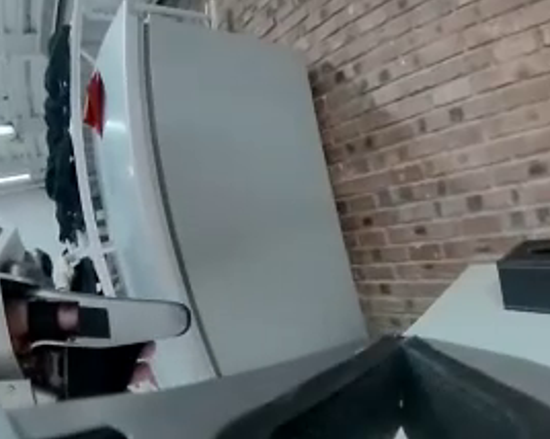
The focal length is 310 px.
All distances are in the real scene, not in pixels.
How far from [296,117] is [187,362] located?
0.671 m

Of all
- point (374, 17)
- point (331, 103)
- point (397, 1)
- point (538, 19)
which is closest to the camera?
point (538, 19)

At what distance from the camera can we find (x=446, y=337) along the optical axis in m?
0.444

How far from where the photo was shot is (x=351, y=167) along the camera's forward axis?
951 millimetres

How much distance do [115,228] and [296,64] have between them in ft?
2.278

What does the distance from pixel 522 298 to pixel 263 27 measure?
1.295m

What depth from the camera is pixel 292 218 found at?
2.782ft

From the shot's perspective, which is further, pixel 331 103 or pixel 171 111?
pixel 331 103

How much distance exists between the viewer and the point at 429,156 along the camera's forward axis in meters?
0.726

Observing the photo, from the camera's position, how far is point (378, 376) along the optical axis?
8.8 cm

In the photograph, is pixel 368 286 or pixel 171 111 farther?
pixel 368 286

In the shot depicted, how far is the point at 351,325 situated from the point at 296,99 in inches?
27.77

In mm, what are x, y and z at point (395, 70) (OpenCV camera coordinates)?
(306, -412, 750)

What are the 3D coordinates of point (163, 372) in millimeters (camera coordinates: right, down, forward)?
(-331, 421, 891)

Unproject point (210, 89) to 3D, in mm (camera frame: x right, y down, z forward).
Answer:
(-165, -299, 736)

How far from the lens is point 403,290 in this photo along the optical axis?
0.899 m

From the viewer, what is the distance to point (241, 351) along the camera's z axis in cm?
71.6

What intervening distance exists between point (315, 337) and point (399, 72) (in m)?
0.765

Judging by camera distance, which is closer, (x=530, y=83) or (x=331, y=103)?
(x=530, y=83)

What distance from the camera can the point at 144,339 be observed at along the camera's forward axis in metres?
0.202

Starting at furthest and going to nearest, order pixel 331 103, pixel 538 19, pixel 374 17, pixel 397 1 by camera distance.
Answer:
pixel 331 103, pixel 374 17, pixel 397 1, pixel 538 19

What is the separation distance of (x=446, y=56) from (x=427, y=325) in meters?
0.637

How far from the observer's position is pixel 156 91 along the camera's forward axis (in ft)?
2.170
